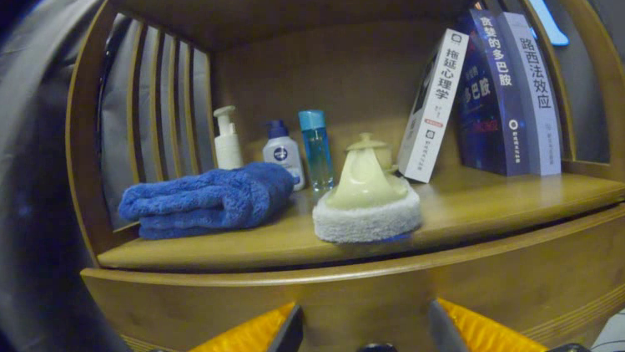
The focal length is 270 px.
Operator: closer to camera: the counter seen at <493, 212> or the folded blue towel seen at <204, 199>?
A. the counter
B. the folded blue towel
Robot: A. the counter
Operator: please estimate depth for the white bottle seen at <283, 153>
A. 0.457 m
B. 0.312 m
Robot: A. 0.457 m
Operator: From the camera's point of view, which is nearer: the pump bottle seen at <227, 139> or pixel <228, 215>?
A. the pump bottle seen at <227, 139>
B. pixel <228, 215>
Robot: B. pixel <228, 215>
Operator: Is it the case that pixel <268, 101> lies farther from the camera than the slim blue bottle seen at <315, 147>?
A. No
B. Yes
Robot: B. Yes
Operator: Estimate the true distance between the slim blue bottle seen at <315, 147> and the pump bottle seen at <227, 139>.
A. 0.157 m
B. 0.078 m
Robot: A. 0.157 m
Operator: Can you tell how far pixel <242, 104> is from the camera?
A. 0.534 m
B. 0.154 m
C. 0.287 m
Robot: A. 0.534 m
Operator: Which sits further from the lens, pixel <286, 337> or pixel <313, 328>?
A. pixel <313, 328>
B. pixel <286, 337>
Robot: A. pixel <313, 328>
